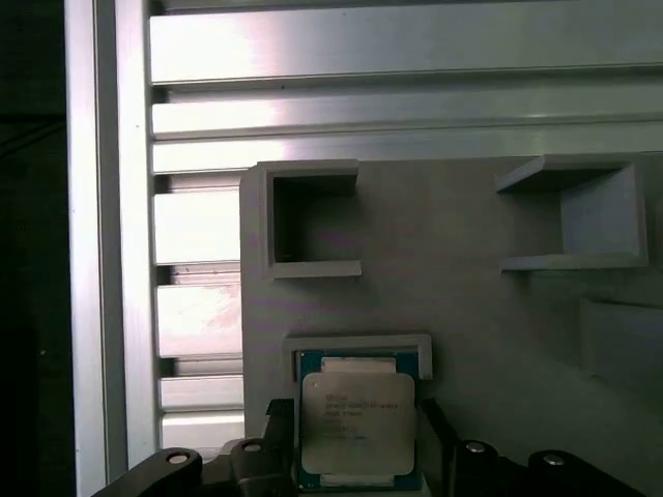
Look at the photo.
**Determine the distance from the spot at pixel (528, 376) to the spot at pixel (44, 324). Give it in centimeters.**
116.4

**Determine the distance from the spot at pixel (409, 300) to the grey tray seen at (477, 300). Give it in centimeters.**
2.8

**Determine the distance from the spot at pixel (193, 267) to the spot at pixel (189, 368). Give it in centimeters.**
4.4

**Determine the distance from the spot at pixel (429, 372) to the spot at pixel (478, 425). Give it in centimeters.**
3.7

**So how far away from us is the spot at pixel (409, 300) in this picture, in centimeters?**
17.1

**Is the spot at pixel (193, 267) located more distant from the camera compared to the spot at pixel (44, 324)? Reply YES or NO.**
NO

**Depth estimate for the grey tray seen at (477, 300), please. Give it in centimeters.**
17.1

